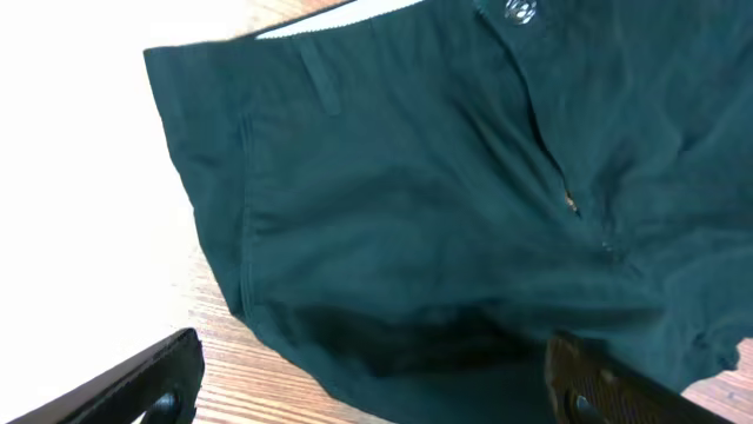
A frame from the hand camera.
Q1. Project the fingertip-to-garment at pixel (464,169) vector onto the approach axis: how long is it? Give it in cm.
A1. 18.2 centimetres.

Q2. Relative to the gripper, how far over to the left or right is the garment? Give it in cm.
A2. Right: 6.1 centimetres.

